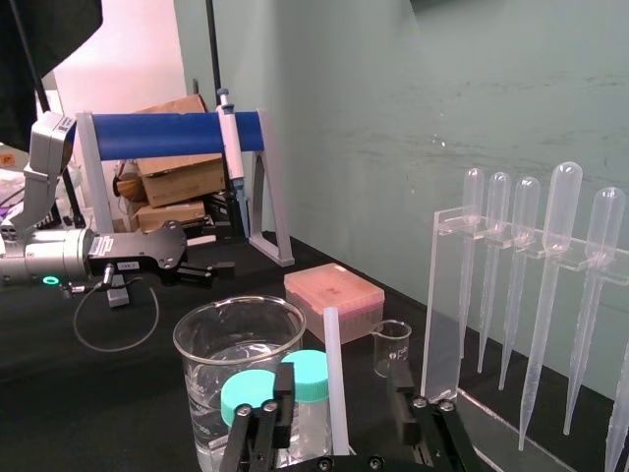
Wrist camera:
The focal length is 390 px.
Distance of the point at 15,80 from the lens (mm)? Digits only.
1104
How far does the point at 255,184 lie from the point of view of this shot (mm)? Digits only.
771
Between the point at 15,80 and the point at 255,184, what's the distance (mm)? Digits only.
890
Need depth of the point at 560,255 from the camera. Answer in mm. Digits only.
227
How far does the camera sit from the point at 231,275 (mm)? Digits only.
419
